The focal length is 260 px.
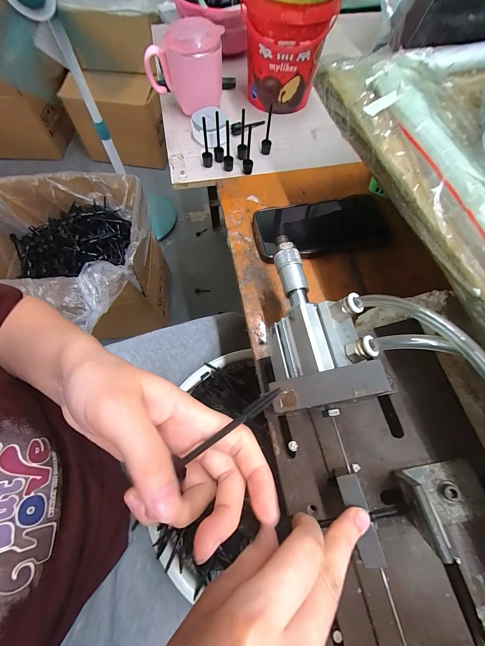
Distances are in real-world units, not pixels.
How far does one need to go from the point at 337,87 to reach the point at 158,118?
126.3 cm

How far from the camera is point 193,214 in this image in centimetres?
127.6

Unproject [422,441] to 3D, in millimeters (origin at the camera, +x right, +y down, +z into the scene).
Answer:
(135, 88, 195)

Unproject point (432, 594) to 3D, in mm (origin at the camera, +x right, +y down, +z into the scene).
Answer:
(122, 175, 168)

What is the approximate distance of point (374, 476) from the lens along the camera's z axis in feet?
0.645

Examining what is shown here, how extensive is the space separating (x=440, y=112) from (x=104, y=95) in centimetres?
153.5

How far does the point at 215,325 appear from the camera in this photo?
0.494 m

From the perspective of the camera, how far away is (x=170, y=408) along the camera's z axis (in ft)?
0.469

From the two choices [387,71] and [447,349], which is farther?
[387,71]

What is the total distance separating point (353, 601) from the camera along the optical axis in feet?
0.579

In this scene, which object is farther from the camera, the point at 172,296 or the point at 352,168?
the point at 172,296

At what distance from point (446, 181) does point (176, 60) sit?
41.5 cm

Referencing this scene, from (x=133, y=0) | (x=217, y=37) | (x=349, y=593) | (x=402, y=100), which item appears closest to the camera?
(x=349, y=593)

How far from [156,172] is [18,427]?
5.051 feet

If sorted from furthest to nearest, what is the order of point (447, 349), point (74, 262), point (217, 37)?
point (74, 262), point (217, 37), point (447, 349)

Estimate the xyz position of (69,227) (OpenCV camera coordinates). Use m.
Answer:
(-0.507, -0.281, 0.755)

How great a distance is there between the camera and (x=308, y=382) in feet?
0.543

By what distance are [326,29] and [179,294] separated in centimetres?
89.8

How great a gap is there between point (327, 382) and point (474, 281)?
0.338ft

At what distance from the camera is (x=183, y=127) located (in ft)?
1.382

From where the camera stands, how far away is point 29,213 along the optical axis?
0.832m

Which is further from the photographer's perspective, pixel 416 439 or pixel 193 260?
pixel 193 260

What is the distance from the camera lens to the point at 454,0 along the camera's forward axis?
0.265m
